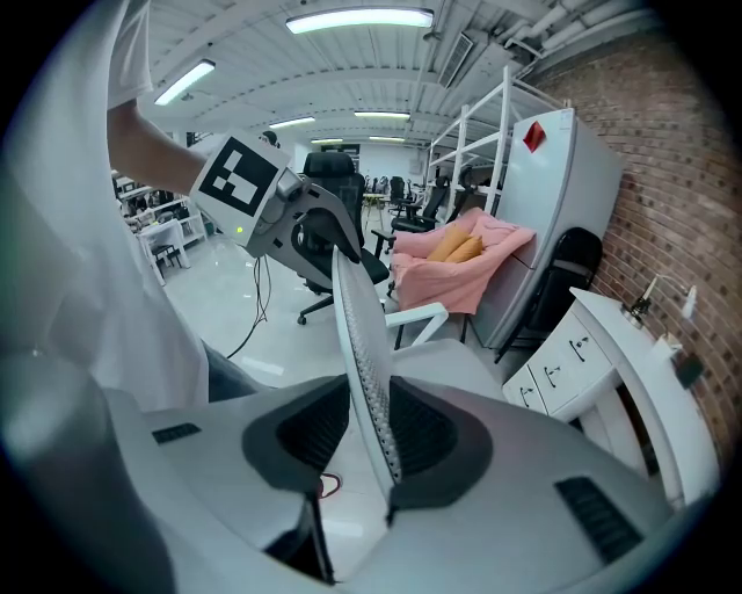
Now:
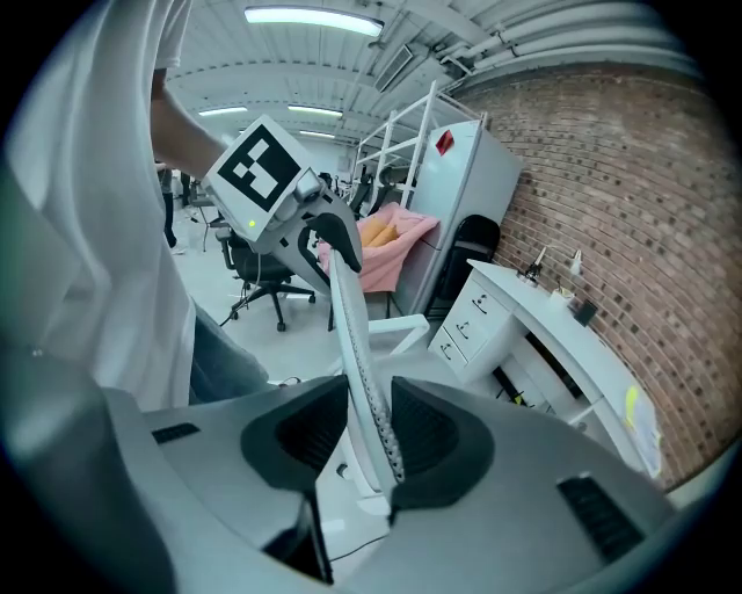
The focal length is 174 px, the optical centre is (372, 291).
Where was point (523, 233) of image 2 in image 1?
[628, 253]
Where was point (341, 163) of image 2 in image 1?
[413, 166]
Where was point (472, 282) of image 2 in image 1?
[572, 317]
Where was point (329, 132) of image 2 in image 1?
[399, 136]
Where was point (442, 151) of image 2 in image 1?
[532, 147]
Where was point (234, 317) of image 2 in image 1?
[302, 322]
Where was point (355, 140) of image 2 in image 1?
[425, 142]
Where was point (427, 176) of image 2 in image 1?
[514, 178]
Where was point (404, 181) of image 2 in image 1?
[487, 183]
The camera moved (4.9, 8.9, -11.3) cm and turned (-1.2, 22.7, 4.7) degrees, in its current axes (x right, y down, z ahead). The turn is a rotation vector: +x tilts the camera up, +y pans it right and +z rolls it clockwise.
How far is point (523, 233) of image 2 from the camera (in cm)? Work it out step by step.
Same point in image 1: (628, 253)
Lens distortion: too large to triangulate
Estimated depth ≈ 102.0 cm
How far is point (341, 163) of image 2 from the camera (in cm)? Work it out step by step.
Same point in image 1: (413, 166)
Lens distortion: too large to triangulate
Estimated depth ≈ 432.3 cm
